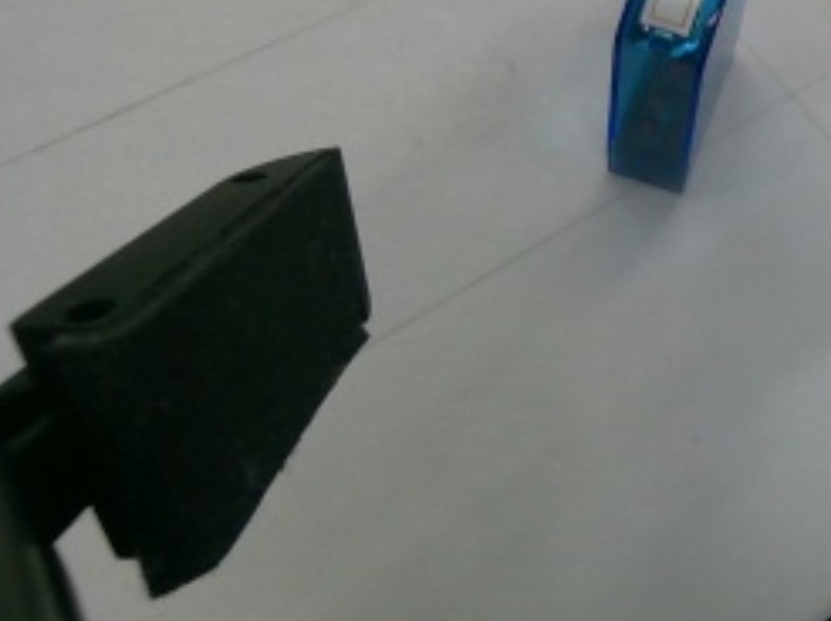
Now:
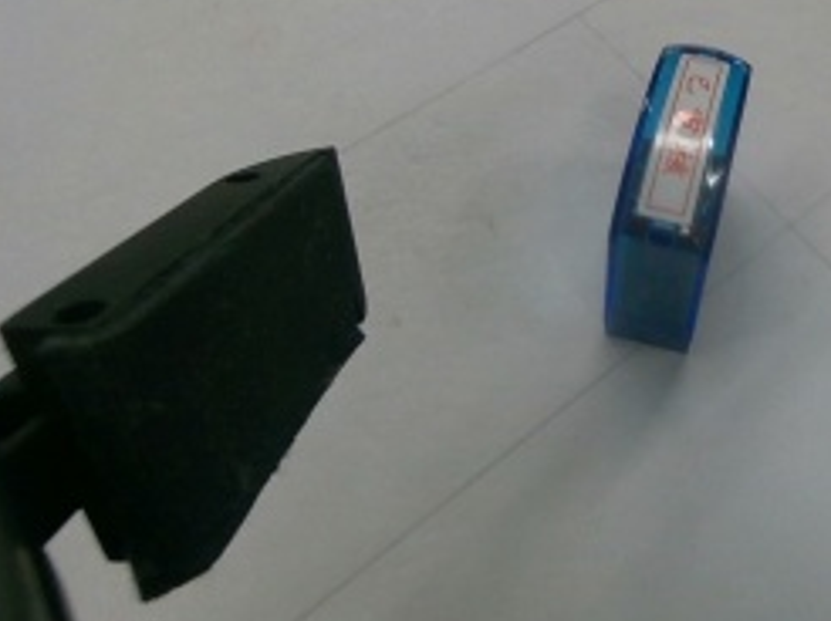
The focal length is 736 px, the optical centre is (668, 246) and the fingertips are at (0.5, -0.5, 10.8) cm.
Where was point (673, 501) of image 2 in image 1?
[656, 318]
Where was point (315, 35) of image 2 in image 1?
out of view
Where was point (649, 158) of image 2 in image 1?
out of view
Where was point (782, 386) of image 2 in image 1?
[767, 232]
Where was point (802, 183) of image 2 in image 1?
[806, 59]
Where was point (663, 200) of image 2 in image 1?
[665, 13]
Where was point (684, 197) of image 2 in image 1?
[684, 11]
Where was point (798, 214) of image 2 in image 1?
[800, 85]
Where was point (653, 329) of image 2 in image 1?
[650, 162]
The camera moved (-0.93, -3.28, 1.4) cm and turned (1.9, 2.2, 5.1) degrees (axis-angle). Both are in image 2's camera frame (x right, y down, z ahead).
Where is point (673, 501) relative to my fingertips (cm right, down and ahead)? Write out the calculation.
In image 1: (656, 318)
Lens distortion: small
Without the rotation = (656, 318) rotated by (-1.9, -2.2, -5.1) degrees = (635, 345)
Shift in y = 345 - 501 = -156 px
Pixels from centre = 345 - 246 = 99 px
Depth = (focal length * move down - pixels from centre * move ahead) / shift = (736 * (-3.28) - 99 * 1.4) / (-156) = (-2414.08 - 138.6) / (-156) = -2552.68 / (-156) = 16.4 cm
Right of the camera = (x - centre x) * depth / focal length = (673 - 668) * 16.4 / 736 = 0.1 cm
Down from the camera = (y - centre y) * depth / focal length = (501 - 246) * 16.4 / 736 = 5.7 cm
Offset = (right, down, depth) - fingertips = (0.1, 5.7, 16.4) - (0.5, -0.5, 10.8) = (-0.4, 6.2, 5.6) cm
If I closed now, would that point be between the fingertips? no
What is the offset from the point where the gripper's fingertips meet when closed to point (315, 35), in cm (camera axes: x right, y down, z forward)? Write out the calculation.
In image 1: out of view, so can't triangulate
Depth by eye ~ 21.2 cm
Right of the camera ~ -10.3 cm
Down from the camera ~ -6.2 cm
Offset = (right, down, depth) - fingertips = (-10.3, -6.2, 21.2) - (0.5, -0.5, 10.8) = (-10.8, -5.7, 10.4) cm
If I closed now, would that point be between the fingertips? no
